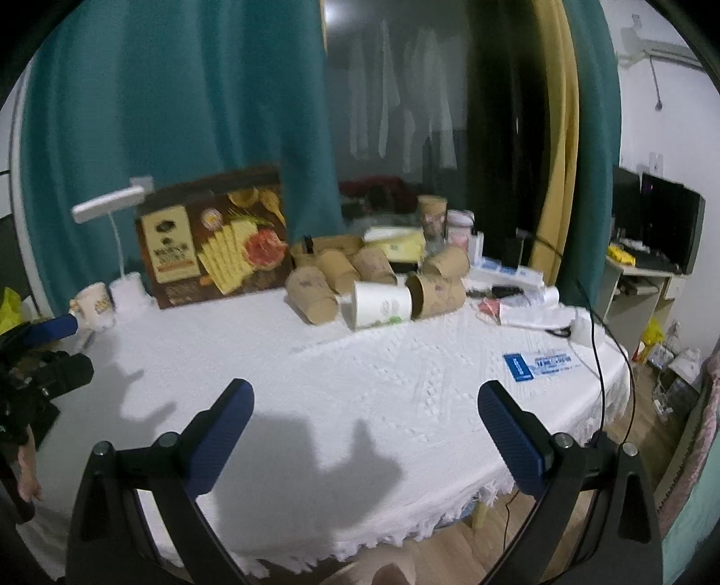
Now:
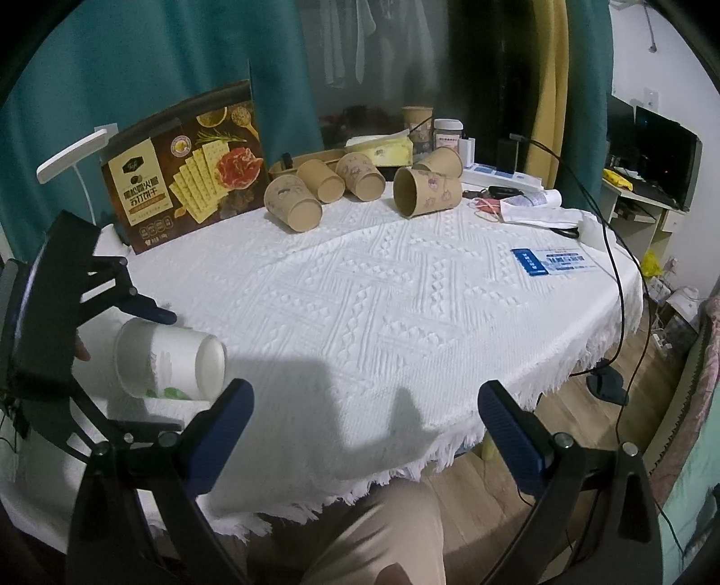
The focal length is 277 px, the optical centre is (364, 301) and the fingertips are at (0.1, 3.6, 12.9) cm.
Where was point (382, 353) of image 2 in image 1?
[379, 447]
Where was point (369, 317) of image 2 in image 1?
[371, 415]
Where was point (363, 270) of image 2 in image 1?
[370, 371]
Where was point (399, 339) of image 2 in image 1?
[394, 437]
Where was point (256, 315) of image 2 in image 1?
[275, 400]
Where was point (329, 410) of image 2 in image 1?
[332, 488]
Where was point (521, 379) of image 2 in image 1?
[498, 471]
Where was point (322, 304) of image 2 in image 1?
[333, 399]
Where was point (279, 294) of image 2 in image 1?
[296, 384]
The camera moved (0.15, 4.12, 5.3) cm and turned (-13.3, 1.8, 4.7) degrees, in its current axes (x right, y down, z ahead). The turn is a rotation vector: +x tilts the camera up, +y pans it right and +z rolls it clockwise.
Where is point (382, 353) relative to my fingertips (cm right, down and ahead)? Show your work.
Same point in image 1: (379, 447)
Lens distortion: too large to triangulate
Depth ≈ 22.0 cm
Right of the camera = (x - centre x) * depth / focal length = (382 - 364) * 22.0 / 277 = 1.4 cm
Down from the camera = (y - centre y) * depth / focal length = (353 - 301) * 22.0 / 277 = 4.1 cm
From the fingertips = (right, down, depth) - fingertips = (1.4, 4.1, 22.0) - (0.1, 3.6, 12.9) = (1.3, 0.5, 9.1) cm
If I closed now, would that point be between the fingertips? no
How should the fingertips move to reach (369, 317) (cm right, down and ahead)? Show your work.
Same point in image 1: (371, 415)
Lens distortion: too large to triangulate
Depth ≈ 25.2 cm
Right of the camera = (x - centre x) * depth / focal length = (369 - 364) * 25.2 / 277 = 0.5 cm
Down from the camera = (y - centre y) * depth / focal length = (317 - 301) * 25.2 / 277 = 1.5 cm
From the fingertips = (right, down, depth) - fingertips = (0.5, 1.5, 25.2) - (0.1, 3.6, 12.9) = (0.4, -2.1, 12.3) cm
If I closed now, would that point be between the fingertips? no
